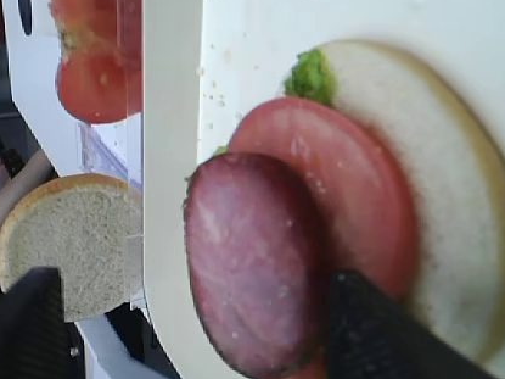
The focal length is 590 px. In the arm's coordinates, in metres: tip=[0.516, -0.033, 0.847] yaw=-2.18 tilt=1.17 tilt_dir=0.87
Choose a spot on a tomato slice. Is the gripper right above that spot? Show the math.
Tomato slice: pixel (354, 177)
Spot straight below the gripper: (390, 270)
Gap right in the image ≈ -0.010 m
Gap up in the image ≈ 0.020 m
Image right, in the arm's axes = (cos(yaw), sin(yaw)) = (cos(-2.18), sin(-2.18)) = (-0.572, -0.820)
Image up, in the arm's axes = (-sin(yaw), cos(yaw)) = (0.820, -0.572)
Move = gap right × image right + gap up × image up = -0.010 × (-0.572, -0.820) + 0.020 × (0.820, -0.572) = (0.022, -0.003) m
Goal = tip + move = (0.516, -0.033) + (0.022, -0.003) = (0.538, -0.036) m
Distance to move = √(0.022² + (-0.003)²) = 0.022 m
Lined up (within 0.02 m)? 0.022 ≥ 0.02, so no
